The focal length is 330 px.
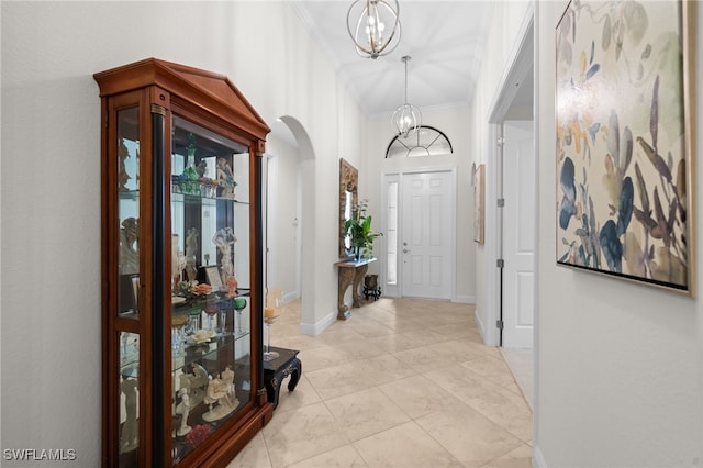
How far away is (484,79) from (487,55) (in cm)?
26

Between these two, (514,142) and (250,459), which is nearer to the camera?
(250,459)

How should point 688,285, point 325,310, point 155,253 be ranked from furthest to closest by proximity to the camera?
point 325,310, point 155,253, point 688,285

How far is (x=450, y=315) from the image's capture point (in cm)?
469

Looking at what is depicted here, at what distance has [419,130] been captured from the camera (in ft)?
18.7

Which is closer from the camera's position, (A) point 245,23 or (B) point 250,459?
(B) point 250,459

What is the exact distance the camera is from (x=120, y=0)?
145 centimetres

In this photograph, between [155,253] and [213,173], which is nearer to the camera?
[155,253]

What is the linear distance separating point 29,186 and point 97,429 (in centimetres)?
99

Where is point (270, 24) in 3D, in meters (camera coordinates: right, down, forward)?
(-0.67, -1.72, 2.74)

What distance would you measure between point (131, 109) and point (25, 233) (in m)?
0.58

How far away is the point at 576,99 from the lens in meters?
1.19

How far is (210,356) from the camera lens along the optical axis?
1.74m

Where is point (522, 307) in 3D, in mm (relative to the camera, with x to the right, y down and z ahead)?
(1738, 743, 3387)

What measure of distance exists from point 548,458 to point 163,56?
267cm

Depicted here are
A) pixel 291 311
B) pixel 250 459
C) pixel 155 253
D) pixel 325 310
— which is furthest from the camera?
pixel 291 311

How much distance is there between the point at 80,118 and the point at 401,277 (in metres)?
5.15

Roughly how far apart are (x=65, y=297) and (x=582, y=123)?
1971mm

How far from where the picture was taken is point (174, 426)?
1444 millimetres

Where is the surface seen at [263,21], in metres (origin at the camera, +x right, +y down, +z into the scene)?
(-0.69, -1.67, 2.61)

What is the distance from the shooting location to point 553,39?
1485 mm

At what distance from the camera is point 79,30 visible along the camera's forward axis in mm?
1292

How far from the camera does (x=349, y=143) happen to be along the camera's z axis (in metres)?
5.00
